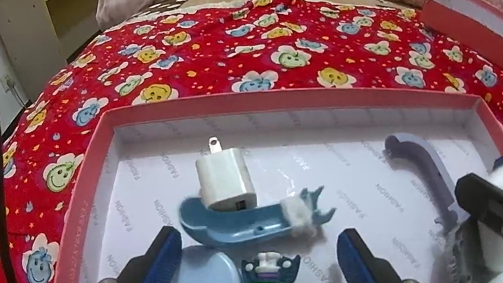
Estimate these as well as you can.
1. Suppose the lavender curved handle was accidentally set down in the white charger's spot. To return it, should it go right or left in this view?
Right.
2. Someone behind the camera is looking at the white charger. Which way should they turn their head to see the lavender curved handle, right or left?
Right.
